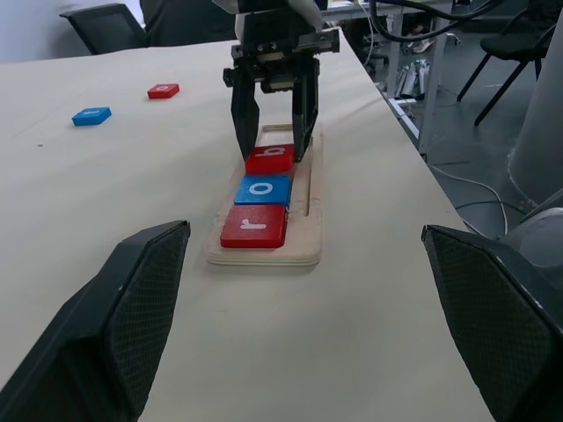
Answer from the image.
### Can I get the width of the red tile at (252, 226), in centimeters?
I'd say 3.2 centimetres.

